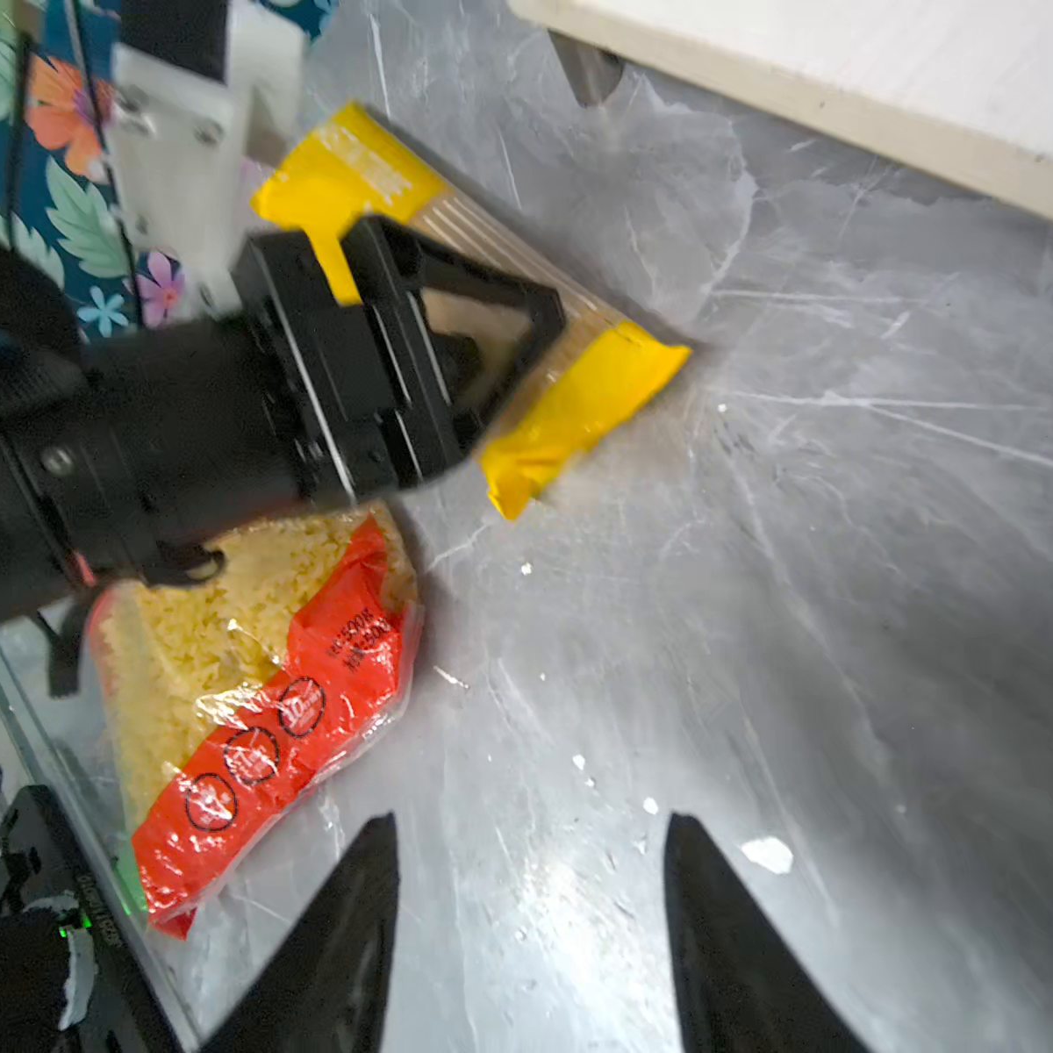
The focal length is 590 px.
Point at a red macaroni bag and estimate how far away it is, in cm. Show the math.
Pixel: (331, 699)
Opposite edges: (152, 922), (385, 610)
Size in the image = sqrt((385 - 152)^2 + (922 - 610)^2) = 389 px
Actual size: about 15.5 cm
Depth = focal length * actual size / size in the image = 590 * 15.5 / 389 = 23.5 cm
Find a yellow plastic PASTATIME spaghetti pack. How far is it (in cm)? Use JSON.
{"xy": [348, 173], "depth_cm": 31.3}
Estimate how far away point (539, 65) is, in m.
0.320
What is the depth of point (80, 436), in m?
0.127
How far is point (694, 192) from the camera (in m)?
0.251
